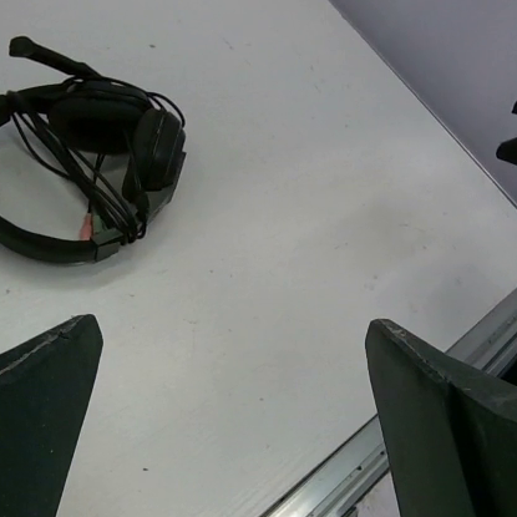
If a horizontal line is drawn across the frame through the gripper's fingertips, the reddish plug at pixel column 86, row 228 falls above it.
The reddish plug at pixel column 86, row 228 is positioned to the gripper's left.
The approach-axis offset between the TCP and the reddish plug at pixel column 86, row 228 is 215 mm.
